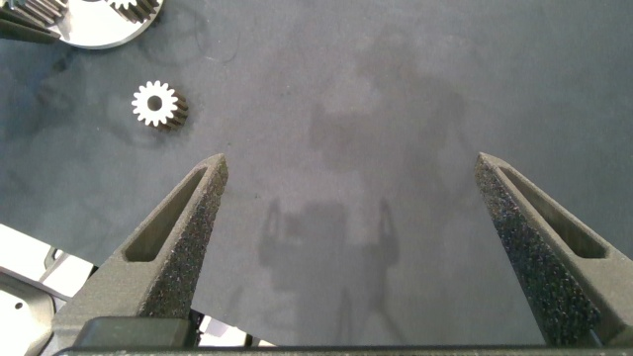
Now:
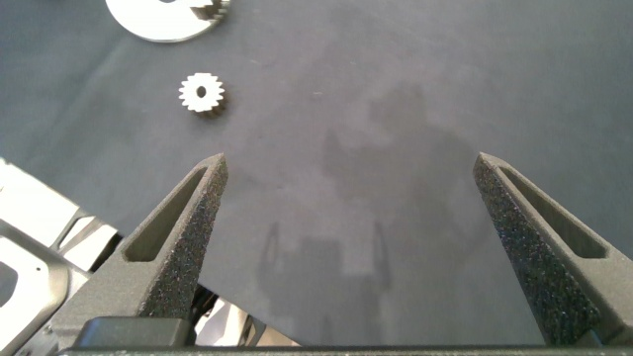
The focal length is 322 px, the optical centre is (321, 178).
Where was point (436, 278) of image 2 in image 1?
[431, 272]
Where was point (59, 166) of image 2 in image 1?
[14, 201]
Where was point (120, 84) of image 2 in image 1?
[64, 101]
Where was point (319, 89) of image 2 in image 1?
[288, 82]
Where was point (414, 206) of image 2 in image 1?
[403, 200]
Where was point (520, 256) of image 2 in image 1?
on the gripper
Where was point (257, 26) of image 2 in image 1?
[209, 15]
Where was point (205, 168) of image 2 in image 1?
on the gripper
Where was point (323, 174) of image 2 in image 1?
[302, 177]
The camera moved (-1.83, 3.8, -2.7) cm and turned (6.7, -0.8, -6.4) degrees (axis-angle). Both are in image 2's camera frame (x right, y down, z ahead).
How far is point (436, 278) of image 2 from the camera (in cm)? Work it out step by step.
Same point in image 1: (431, 272)
Lens distortion: small
Corrected for the turn = (431, 272) rotated by (-6.7, 0.8, 6.4) degrees = (427, 328)
Disparity in y = 328 - 278 = 50 px
Pixels from centre = 328 - 178 = 150 px
Depth = (focal length · move down - pixels from centre · move ahead) / disparity = (322 · 3.8 - 150 · (-2.7)) / 50 = (1223.6 - (-405)) / 50 = 1628.6 / 50 = 32.6 cm
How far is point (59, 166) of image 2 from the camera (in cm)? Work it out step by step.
Same point in image 1: (14, 201)
Lens distortion: small
Corrected for the turn = (14, 201) rotated by (-6.7, 0.8, 6.4) degrees = (17, 204)
Disparity in x = 17 - 59 = -42 px
Pixels from centre = 17 - 321 = -304 px
Depth = (focal length · move right - pixels from centre · move ahead) / disparity = (322 · (-1.83) - (-304) · (-2.7)) / (-42) = (-589.26 - 820.8) / (-42) = -1410.06 / (-42) = 33.6 cm
